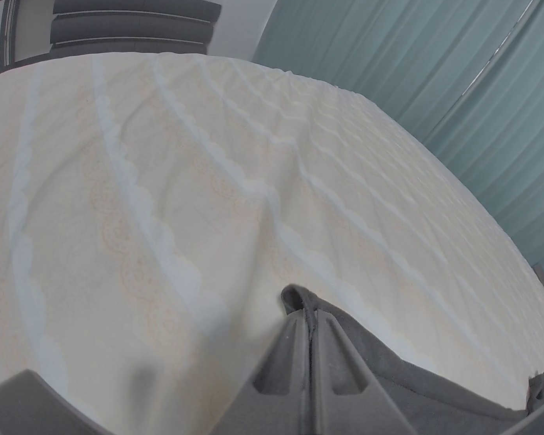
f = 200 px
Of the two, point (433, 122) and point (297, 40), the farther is point (297, 40).
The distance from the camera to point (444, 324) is 131 mm.
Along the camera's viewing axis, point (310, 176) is 199 mm out.
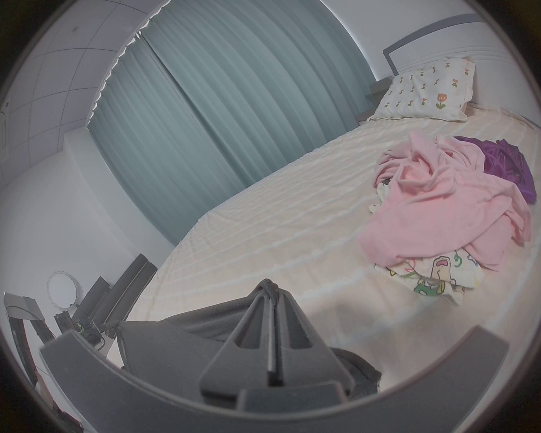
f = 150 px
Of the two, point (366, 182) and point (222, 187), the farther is point (222, 187).
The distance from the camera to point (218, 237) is 614 mm.
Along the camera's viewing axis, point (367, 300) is 147 mm out.
